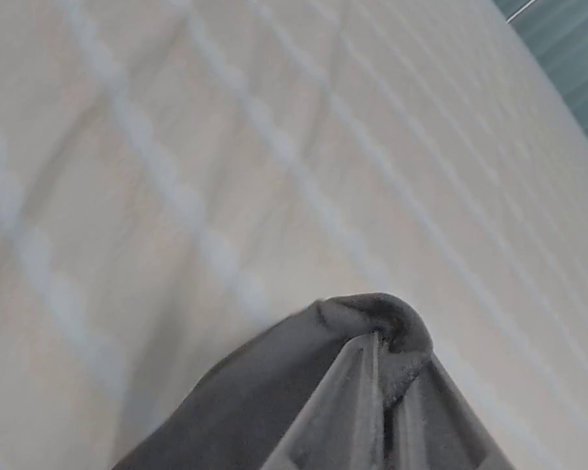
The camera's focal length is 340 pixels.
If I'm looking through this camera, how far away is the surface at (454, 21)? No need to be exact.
Roughly 51 centimeters from the viewpoint.
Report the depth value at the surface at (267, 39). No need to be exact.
Around 25 centimeters.
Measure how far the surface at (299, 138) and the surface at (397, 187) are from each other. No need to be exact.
About 9 centimeters, straight-line.
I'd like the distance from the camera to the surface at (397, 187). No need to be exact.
Maybe 27 centimeters.
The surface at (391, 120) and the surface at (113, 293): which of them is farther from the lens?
The surface at (391, 120) is deeper.
